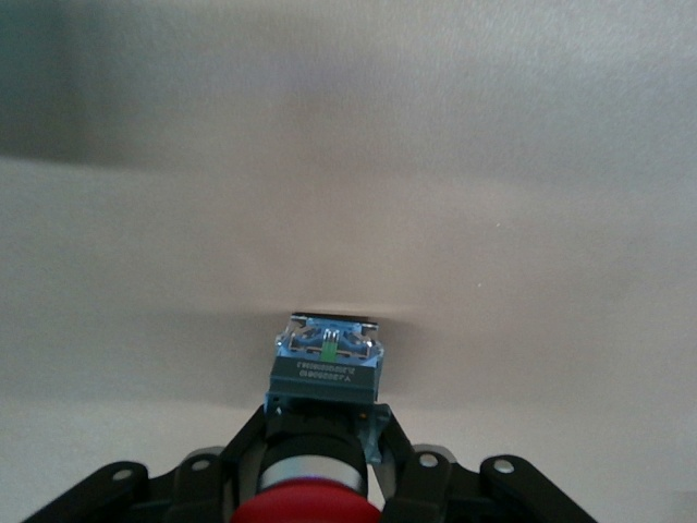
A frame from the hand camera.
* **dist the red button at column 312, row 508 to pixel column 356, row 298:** 3.0 inches
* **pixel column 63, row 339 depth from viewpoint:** 6.4 inches
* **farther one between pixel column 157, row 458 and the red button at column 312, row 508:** pixel column 157, row 458
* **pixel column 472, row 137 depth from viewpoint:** 5.3 inches
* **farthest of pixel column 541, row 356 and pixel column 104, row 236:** pixel column 541, row 356
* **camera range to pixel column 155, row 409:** 7.1 inches
